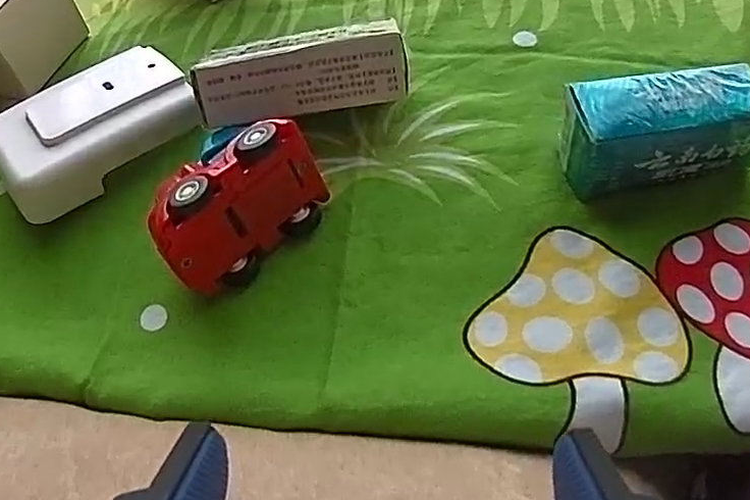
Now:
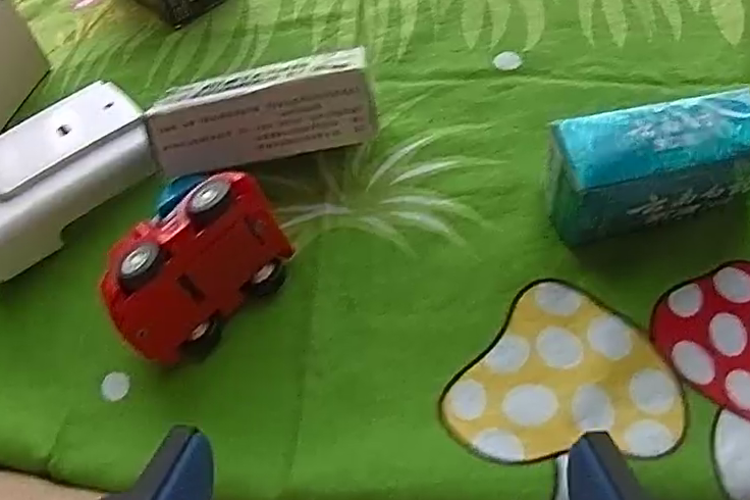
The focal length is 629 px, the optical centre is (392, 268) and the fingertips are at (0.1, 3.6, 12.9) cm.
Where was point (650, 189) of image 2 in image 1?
[655, 145]
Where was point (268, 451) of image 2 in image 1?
[302, 373]
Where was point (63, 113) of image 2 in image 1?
[106, 72]
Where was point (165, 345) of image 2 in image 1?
[206, 276]
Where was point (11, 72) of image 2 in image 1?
[52, 35]
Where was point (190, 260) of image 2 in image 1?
[236, 195]
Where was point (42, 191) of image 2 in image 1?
[87, 138]
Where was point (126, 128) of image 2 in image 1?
[171, 83]
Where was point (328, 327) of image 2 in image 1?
[360, 264]
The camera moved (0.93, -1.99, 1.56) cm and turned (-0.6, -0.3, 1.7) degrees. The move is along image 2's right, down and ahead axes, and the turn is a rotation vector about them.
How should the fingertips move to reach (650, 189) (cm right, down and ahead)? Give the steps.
In image 1: (655, 145)
Lens distortion: too large to triangulate
Depth by eye ~ 16.0 cm
Right of the camera ~ 7.0 cm
Down from the camera ~ -2.2 cm
Offset = (right, down, depth) - fingertips = (7.0, -2.2, 16.0) - (0.1, 3.6, 12.9) = (6.9, -5.8, 3.1) cm
Between the fingers? no
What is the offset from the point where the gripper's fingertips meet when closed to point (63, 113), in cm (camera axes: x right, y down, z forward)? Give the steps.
In image 1: (106, 72)
Lens distortion: too large to triangulate
Depth by eye ~ 21.9 cm
Right of the camera ~ -13.0 cm
Down from the camera ~ -6.1 cm
Offset = (right, down, depth) - fingertips = (-13.0, -6.1, 21.9) - (0.1, 3.6, 12.9) = (-13.1, -9.7, 9.0) cm
Between the fingers? no
